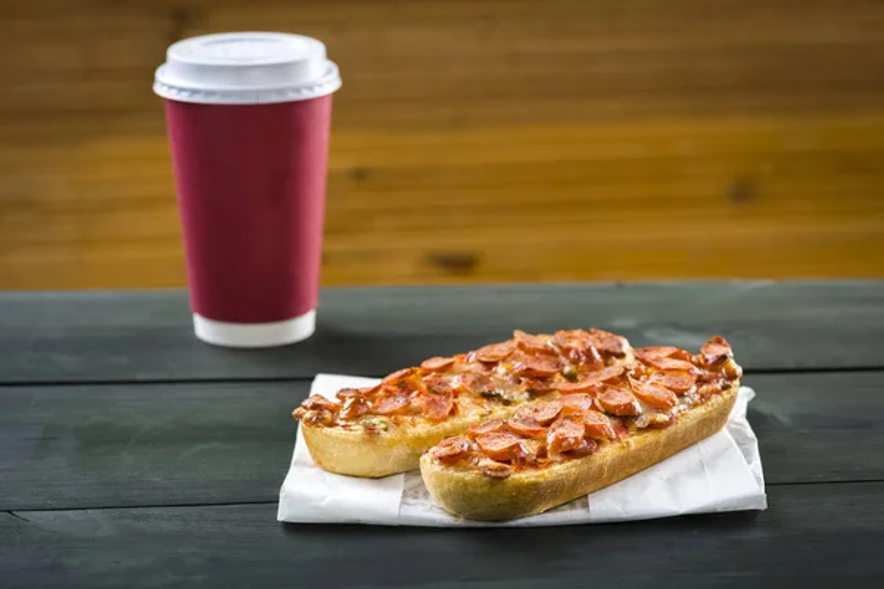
- larger physical object the white paper napkin or the white plastic lid: the white paper napkin
- max dimension of the paper coffee cup: 16.2 cm
- the paper coffee cup measured width: 7.6 cm
- camera-to-paper coffee cup distance: 104.4 cm
- the white paper napkin vs the white plastic lid farther: the white plastic lid
